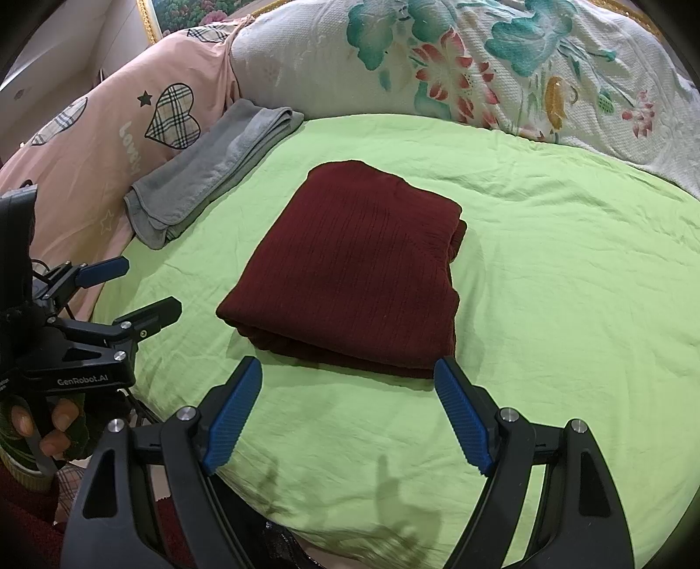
How far is the spot at pixel column 222, row 351 from me, looking through this camera? A rough figure will do. Answer in a sentence.
Its depth is about 11 in.
How far into the scene is the spot at pixel column 262, row 134, counting from the camera? A rough figure will do. Tell me briefly.
Roughly 22 in from the viewpoint.
From this vantage point, how far off is the spot at pixel column 253, row 387? A rough figure will do. Answer in a sentence.
I'd say 4 in.
Work out how far the spot at pixel column 336, row 479 is from the spot at pixel column 482, row 460. A rough figure will do. Tell me briefly.
approx 7 in
the spot at pixel column 485, row 80 or the spot at pixel column 400, row 442 nearer to camera
Answer in a sentence.
The spot at pixel column 400, row 442 sits closer.
Tell me the distance between the camera and the spot at pixel column 336, row 479. A rough figure will do. Tell me briefly.
Looks like 7 in.
